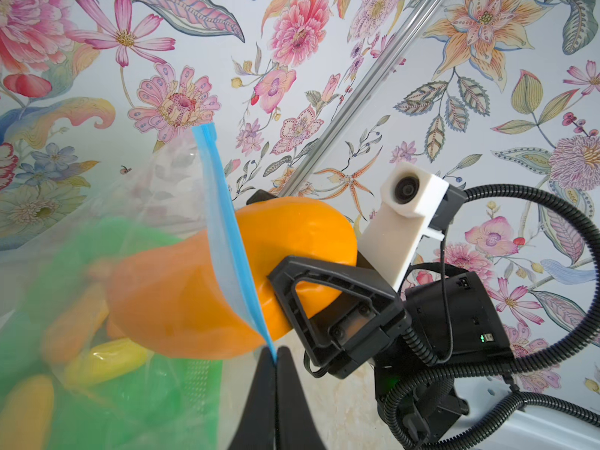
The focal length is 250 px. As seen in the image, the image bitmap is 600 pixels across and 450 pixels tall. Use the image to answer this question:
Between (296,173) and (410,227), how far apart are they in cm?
71.3

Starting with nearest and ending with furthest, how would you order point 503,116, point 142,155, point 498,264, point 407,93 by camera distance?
point 142,155
point 503,116
point 498,264
point 407,93

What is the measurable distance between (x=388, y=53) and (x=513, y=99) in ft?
0.98

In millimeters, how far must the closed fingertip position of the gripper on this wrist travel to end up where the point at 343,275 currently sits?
54

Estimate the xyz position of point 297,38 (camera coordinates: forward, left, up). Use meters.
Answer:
(0.463, 0.007, 0.325)

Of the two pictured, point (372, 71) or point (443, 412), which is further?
point (372, 71)

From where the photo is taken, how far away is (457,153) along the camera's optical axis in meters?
0.65

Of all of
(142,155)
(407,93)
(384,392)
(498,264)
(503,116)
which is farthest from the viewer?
(407,93)

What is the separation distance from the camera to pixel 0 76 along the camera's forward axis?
9.27 inches

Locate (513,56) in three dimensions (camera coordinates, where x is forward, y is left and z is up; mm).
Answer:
(574, -449, 336)

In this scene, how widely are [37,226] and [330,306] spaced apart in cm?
51.6

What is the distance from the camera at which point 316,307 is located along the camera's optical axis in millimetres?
141

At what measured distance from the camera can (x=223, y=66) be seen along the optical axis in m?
0.40

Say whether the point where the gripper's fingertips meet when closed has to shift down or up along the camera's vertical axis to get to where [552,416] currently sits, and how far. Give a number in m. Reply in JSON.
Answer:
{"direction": "down", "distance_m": 0.111}

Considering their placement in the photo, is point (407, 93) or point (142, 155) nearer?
point (142, 155)

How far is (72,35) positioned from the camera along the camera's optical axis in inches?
9.94

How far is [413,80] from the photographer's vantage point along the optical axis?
67.6cm

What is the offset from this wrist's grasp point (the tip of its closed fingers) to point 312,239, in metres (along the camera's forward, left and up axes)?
(0.036, -0.015, 0.042)

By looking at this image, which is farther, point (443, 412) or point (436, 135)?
point (436, 135)

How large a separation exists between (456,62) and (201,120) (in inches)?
23.78

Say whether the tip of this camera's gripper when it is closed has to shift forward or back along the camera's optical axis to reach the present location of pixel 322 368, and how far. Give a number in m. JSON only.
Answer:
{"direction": "forward", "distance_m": 0.060}

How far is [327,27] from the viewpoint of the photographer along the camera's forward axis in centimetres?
49.3

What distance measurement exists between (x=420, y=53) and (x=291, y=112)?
360 millimetres

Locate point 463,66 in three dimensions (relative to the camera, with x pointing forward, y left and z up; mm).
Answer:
(619, -376, 347)

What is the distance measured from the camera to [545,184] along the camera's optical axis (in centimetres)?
57.7

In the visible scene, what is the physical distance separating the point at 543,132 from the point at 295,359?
2.286 feet

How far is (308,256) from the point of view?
0.13 m
